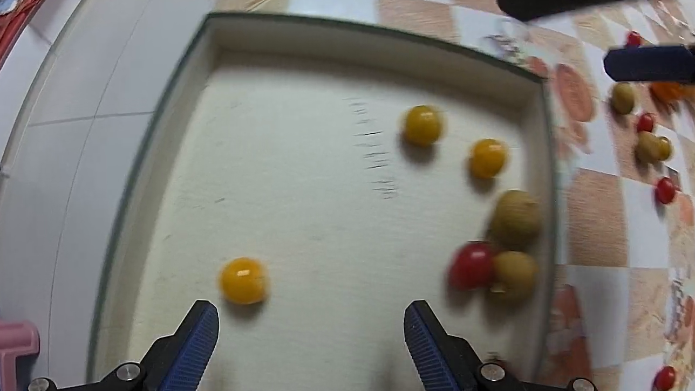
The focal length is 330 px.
### A guess about which side of the yellow cherry tomato @ <243, 277> the orange-yellow tomato @ <489, 152> is on turned out correct. Which side was guessed, left or right?
Right.

### In a left-right flipped copy of this picture, which side would the yellow cherry tomato @ <243, 277> be on relative to the red cherry tomato @ <470, 269>, left or right?
Right.

### If the camera pans steadily, which direction, right or left, keeps the red cherry tomato @ <470, 269> in view the longest?
Right.

